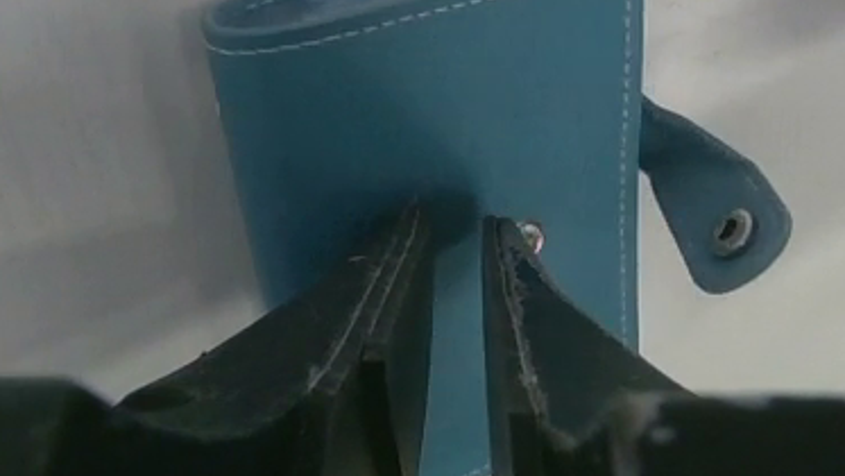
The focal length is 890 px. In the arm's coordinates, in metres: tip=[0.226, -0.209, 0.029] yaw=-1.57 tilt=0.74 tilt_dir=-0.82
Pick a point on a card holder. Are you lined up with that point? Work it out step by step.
Card holder: at (451, 69)
Where the gripper would land, going straight down: (430, 217)
Offset right in the picture ≈ 0.003 m
Offset up in the picture ≈ 0.028 m
Picture right, in the arm's axes = (cos(yaw), sin(yaw)) = (cos(-1.57), sin(-1.57)) = (0.001, -1.000)
Picture up, in the arm's axes = (-sin(yaw), cos(yaw)) = (1.000, 0.001)
Move = offset right · picture right + offset up · picture up = 0.003 · (0.001, -1.000) + 0.028 · (1.000, 0.001) = (0.028, -0.003) m
Target = tip + move = (0.226, -0.209) + (0.028, -0.003) = (0.254, -0.212) m
Length of the move = √(0.028² + (-0.003)²) = 0.028 m
Lined up (within 0.02 m)? 0.028 ≥ 0.02, so no
